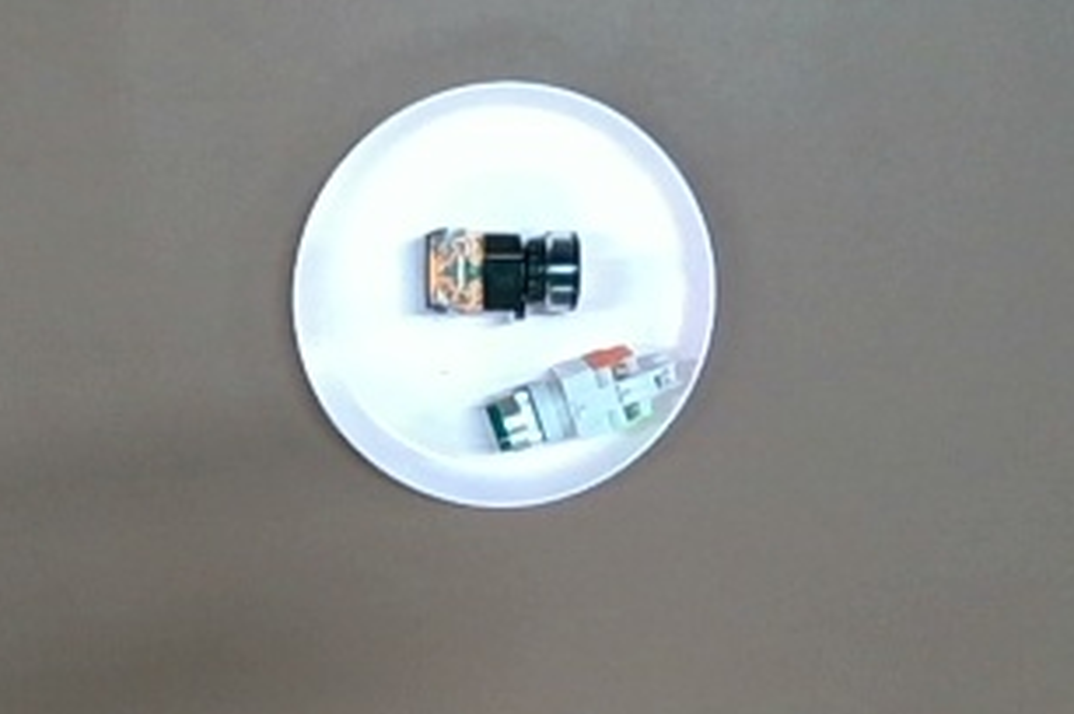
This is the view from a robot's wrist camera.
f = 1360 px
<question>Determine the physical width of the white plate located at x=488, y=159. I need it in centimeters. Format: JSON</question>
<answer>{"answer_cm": 19}</answer>
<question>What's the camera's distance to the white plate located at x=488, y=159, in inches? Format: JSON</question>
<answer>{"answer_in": 23}</answer>
